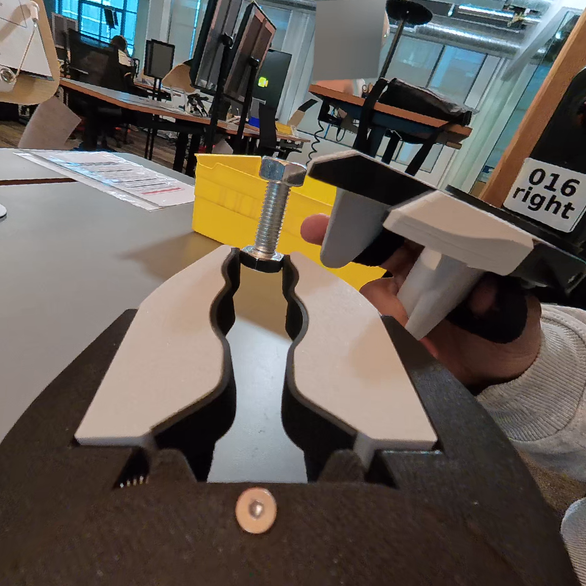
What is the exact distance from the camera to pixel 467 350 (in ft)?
0.658

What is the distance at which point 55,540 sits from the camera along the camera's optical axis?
4.6cm

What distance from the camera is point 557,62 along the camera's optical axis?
7.327 ft

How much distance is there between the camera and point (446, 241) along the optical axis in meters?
0.111

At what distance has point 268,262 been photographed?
132 mm

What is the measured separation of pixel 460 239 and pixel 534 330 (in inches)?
4.11

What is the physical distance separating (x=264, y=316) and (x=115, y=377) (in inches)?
10.38

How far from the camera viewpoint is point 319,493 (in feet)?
0.176

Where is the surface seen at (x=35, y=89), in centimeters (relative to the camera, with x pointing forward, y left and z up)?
(31.1, 26.0, 20.7)

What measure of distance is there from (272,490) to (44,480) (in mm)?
38

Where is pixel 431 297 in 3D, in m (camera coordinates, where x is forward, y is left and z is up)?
(0.134, -0.051, -0.001)

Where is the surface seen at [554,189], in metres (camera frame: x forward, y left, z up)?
(0.196, -0.139, 0.057)

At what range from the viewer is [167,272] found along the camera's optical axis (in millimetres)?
350

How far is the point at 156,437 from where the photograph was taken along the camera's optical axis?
0.207 feet

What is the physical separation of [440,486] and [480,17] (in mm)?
6473

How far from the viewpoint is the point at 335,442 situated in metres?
0.070
